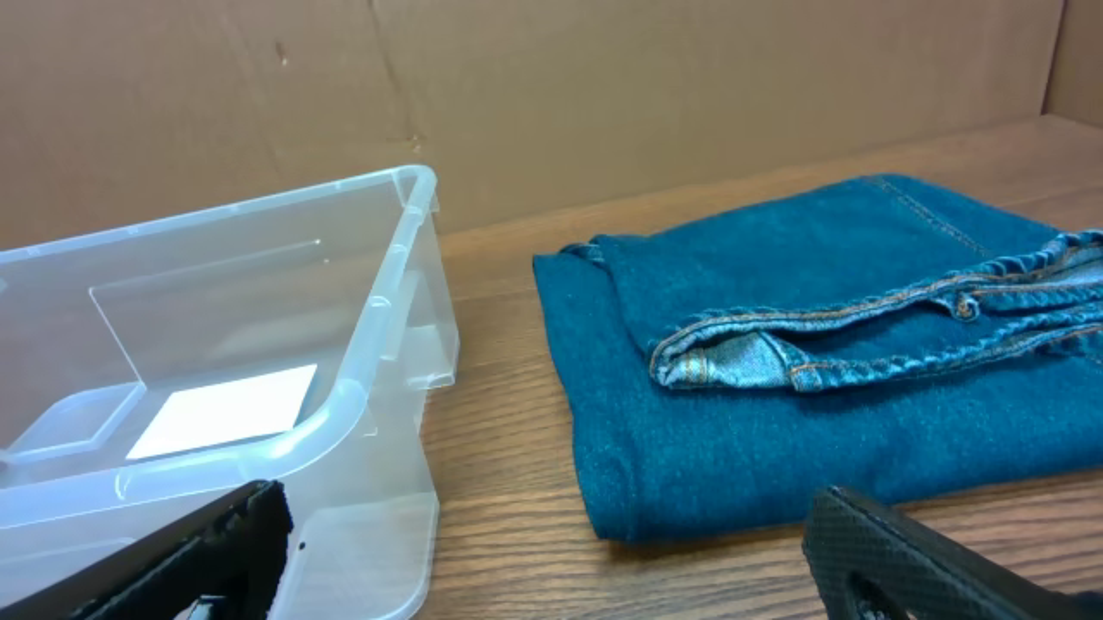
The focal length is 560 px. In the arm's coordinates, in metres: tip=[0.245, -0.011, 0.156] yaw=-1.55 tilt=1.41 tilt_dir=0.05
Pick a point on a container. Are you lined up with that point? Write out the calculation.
Container: pixel (259, 286)
Where the gripper would land if lowered vertically: below the picture
Gap right in the picture ≈ -0.249 m
Gap up in the picture ≈ 0.308 m
Picture right, in the arm's axes = (cos(yaw), sin(yaw)) = (cos(-1.55), sin(-1.55)) = (0.021, -1.000)
Picture up, in the arm's axes = (-sin(yaw), cos(yaw)) = (1.000, 0.021)
Move = gap right × picture right + gap up × picture up = -0.249 × (0.021, -1.000) + 0.308 × (1.000, 0.021) = (0.303, 0.255) m
New position = tip + move = (0.245, -0.011) + (0.303, 0.255) = (0.548, 0.244) m
Distance to move = √(0.303² + 0.255²) = 0.396 m
Lined up (within 0.02 m)? 0.396 ≥ 0.02, so no
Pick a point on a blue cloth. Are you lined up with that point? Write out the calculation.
Blue cloth: pixel (836, 336)
Where the gripper would land if lowered vertically: below the picture
Gap right in the picture ≈ 0.133 m
Gap up in the picture ≈ 0.177 m
Picture right, in the arm's axes = (cos(yaw), sin(yaw)) = (cos(-1.55), sin(-1.55)) = (0.021, -1.000)
Picture up, in the arm's axes = (-sin(yaw), cos(yaw)) = (1.000, 0.021)
Move = gap right × picture right + gap up × picture up = 0.133 × (0.021, -1.000) + 0.177 × (1.000, 0.021) = (0.180, -0.129) m
New position = tip + move = (0.245, -0.011) + (0.180, -0.129) = (0.425, -0.140) m
Distance to move = √(0.180² + (-0.129)²) = 0.221 m
Lined up (within 0.02 m)? 0.221 ≥ 0.02, so no
